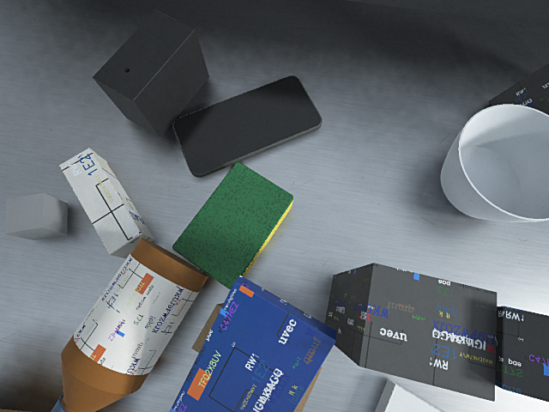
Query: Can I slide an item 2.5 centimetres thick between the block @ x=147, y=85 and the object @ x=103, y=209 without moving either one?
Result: Yes.
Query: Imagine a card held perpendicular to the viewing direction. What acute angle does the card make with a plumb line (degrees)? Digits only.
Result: 74
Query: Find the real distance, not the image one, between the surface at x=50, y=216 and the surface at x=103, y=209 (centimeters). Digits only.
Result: 5.4
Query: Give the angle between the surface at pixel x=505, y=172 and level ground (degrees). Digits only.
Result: 0
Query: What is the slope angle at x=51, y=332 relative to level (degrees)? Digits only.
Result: 0
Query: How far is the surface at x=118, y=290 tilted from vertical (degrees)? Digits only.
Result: 67
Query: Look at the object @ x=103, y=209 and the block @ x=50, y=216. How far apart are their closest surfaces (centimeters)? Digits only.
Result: 2.2
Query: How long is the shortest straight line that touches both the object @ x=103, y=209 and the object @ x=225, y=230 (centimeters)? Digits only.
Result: 3.0
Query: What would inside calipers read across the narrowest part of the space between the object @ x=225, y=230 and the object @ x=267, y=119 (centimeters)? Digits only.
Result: 1.3
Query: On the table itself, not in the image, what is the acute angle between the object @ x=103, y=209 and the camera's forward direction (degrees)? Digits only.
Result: 37
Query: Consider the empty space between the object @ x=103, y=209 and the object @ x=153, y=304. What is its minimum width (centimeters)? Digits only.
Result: 0.7
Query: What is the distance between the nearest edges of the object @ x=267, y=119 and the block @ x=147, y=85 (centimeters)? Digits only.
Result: 0.4
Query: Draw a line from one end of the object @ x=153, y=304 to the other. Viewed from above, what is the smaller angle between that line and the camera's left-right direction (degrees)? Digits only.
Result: 61
